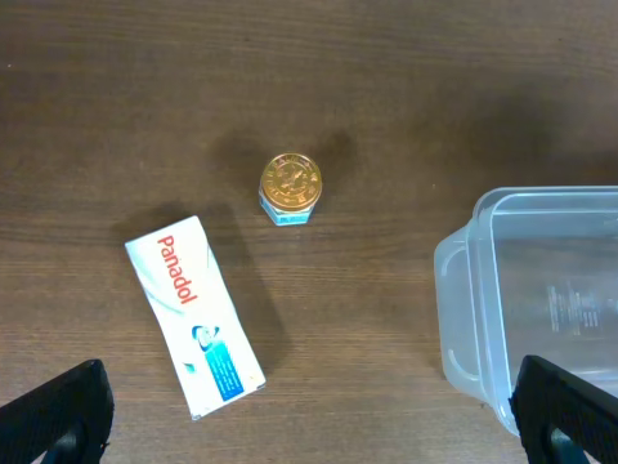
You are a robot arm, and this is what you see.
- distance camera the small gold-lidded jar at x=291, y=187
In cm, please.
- approximately 27.1 centimeters
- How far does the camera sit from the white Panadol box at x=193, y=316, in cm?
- approximately 26.6 centimeters
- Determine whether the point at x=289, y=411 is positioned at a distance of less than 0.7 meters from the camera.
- yes
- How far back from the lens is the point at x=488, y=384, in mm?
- approximately 209 millimeters
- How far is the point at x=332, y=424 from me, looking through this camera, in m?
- approximately 0.289 meters
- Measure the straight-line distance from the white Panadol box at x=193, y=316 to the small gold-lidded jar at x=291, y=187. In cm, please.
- approximately 10.3 centimeters
